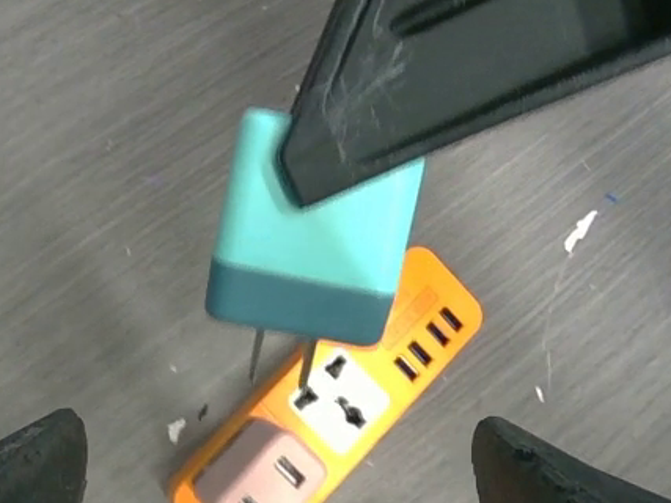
### In a depth map from this camera where larger values mean farther, would the orange power strip have a larger value than the teal plug?
Yes

### In pixel coordinates with the origin at the top-left and y increasing downward, which has the smaller y value: the orange power strip or the teal plug?
The teal plug

### With equal real widths, which would appear wider in the image: the orange power strip or the teal plug?
The teal plug

